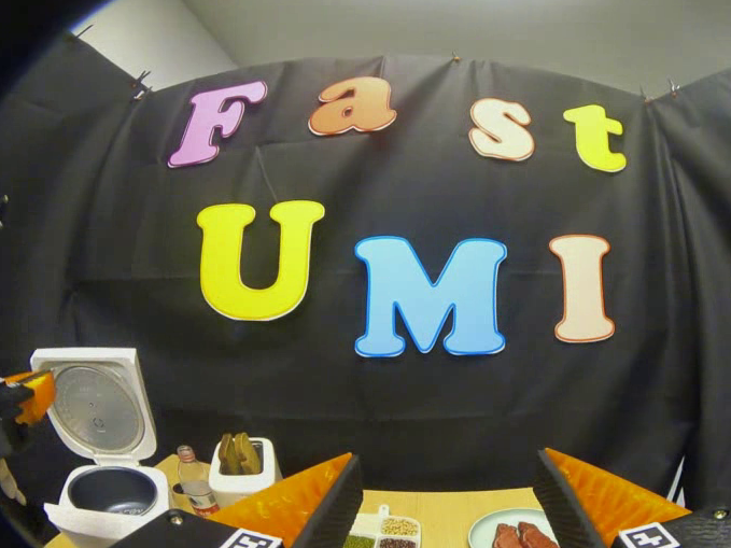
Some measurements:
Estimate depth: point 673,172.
0.746m
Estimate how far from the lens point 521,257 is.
0.774m
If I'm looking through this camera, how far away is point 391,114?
0.862m
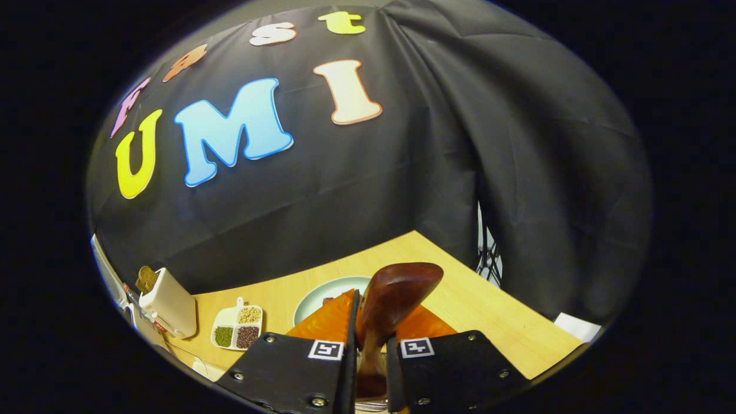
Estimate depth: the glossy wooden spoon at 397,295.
0.063m
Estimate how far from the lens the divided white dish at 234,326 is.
0.250m
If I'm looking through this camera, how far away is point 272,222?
0.507m
